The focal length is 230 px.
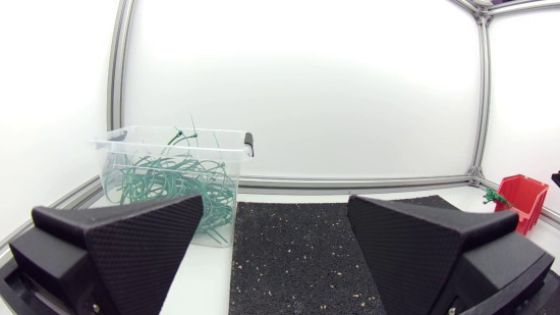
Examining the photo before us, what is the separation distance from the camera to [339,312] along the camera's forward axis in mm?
230

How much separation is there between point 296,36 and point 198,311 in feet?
2.08

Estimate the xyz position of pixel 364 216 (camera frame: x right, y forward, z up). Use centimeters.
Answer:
(3.6, 9.3, -2.6)

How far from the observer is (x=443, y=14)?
0.58 m

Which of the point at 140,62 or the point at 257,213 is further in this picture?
the point at 140,62

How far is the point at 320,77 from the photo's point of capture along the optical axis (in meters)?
0.60

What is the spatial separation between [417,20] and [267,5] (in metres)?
0.52

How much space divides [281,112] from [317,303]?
0.48 metres

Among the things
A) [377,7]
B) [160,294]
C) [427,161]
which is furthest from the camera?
[427,161]

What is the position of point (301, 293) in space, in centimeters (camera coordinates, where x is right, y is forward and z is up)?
(2.9, 26.5, -17.8)

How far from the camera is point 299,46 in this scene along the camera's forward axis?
572 mm

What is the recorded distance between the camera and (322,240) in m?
0.39

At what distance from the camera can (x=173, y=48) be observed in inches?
20.86

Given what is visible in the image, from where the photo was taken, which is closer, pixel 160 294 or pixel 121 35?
pixel 160 294

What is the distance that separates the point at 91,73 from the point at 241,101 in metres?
0.41

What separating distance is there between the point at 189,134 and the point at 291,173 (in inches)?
12.53

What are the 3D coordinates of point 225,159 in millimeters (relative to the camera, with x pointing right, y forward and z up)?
(-73, 303, -3)

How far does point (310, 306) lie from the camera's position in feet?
0.79

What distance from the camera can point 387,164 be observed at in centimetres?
69.8

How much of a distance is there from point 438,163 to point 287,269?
2.415 feet

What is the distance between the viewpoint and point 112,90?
48.5cm

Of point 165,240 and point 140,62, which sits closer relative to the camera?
point 165,240

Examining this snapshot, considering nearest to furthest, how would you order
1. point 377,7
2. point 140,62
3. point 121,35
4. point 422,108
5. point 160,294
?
point 160,294 → point 121,35 → point 140,62 → point 377,7 → point 422,108
